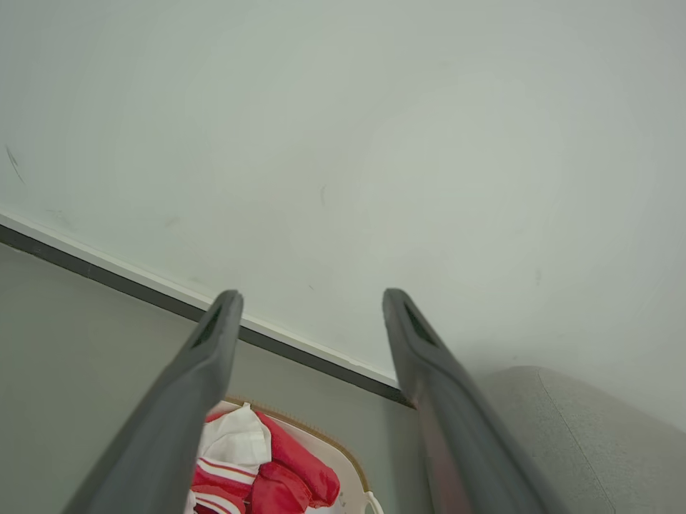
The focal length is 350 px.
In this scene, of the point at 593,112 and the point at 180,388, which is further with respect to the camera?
the point at 593,112

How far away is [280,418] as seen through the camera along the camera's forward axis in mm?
480

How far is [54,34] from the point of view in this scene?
1.442 feet

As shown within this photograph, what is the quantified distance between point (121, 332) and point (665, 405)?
50.89 inches

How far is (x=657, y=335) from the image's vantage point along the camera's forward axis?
2.581ft

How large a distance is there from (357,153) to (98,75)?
0.40 m

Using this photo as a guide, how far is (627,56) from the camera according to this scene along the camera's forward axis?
506 millimetres

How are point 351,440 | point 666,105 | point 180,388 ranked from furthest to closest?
point 351,440
point 666,105
point 180,388

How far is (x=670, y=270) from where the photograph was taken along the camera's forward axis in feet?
2.29

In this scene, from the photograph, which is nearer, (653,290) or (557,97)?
(557,97)

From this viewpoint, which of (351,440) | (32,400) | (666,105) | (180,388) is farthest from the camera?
(351,440)

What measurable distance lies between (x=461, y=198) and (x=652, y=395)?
2.532 ft

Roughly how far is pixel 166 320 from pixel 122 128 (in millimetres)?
370

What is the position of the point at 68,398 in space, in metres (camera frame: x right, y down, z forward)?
(-0.411, 0.213, 0.465)

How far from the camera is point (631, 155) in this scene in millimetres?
580

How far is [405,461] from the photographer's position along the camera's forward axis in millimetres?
743

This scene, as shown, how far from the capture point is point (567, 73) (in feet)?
1.69

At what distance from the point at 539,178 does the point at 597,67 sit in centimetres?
16.2

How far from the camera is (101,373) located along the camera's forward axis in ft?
1.71

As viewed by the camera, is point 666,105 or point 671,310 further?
point 671,310

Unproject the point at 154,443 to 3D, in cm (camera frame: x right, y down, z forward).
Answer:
(-3.3, 3.3, 5.6)

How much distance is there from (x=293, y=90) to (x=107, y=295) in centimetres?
52.1

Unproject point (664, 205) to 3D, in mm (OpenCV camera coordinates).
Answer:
(540, -87, 628)
